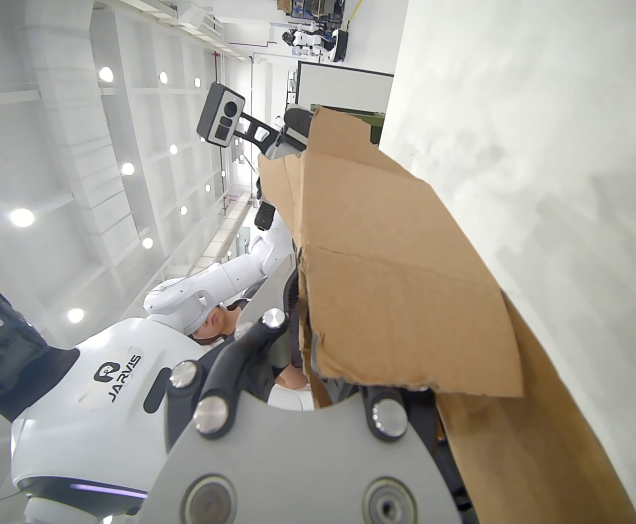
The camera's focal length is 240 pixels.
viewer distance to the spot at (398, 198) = 11.5 cm
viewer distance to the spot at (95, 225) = 392.7 cm
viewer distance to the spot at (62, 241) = 355.5 cm
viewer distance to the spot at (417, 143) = 40.3 cm
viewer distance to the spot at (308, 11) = 360.4 cm
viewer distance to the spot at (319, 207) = 9.7 cm
